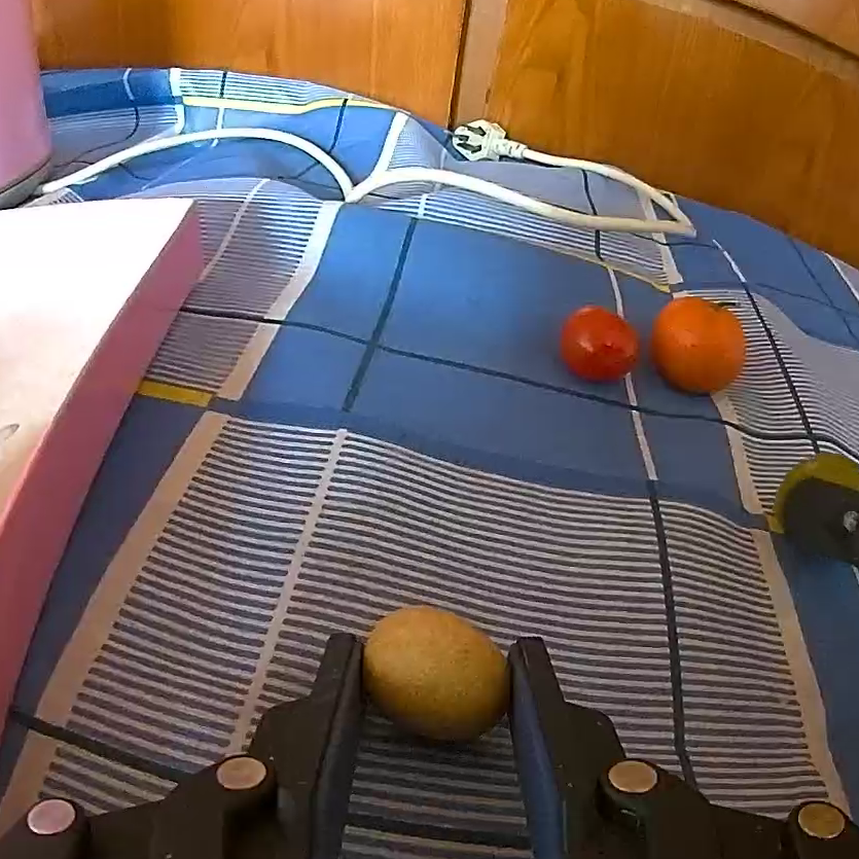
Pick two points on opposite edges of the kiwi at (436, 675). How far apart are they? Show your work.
Physical size ~ 2.5 cm
Endpoints: (436, 608), (436, 742)
Size in pixels = 742 - 608 = 134 px
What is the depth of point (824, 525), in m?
0.150
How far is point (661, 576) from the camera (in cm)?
16.2
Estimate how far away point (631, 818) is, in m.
0.069
